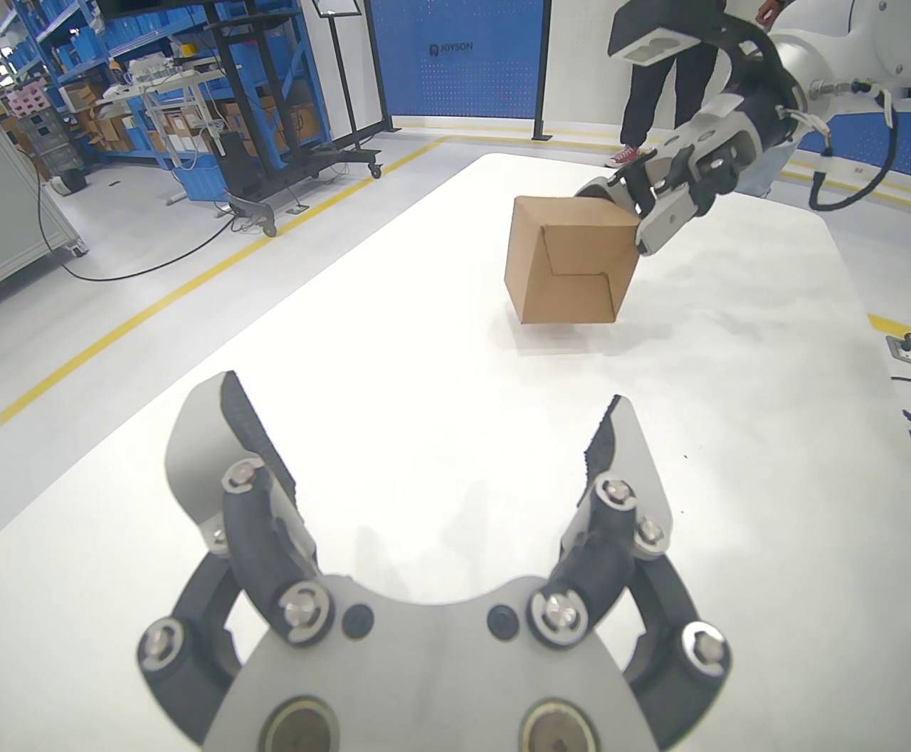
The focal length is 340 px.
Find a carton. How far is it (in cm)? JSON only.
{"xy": [570, 265], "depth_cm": 25.7}
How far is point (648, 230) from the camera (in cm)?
22.9
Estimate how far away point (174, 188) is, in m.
2.768
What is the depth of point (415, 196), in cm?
216.2
